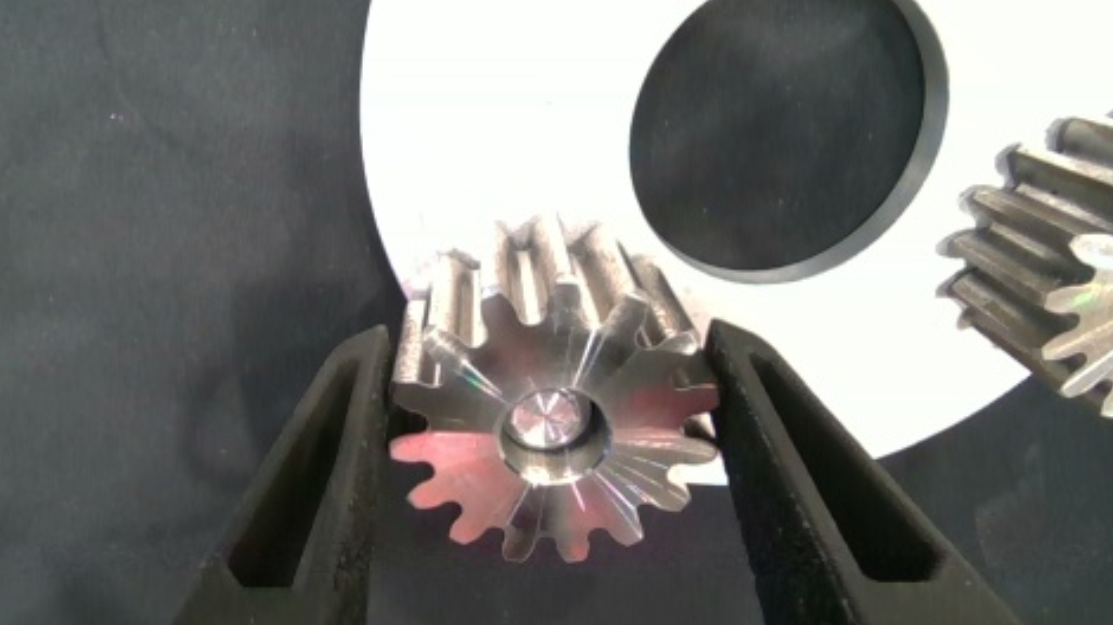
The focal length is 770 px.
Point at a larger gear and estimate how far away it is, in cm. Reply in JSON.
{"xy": [555, 384], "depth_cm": 10.9}
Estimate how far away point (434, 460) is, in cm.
11.7
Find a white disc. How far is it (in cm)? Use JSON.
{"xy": [515, 43], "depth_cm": 11.8}
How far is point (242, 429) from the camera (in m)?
0.161
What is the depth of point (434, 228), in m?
0.133
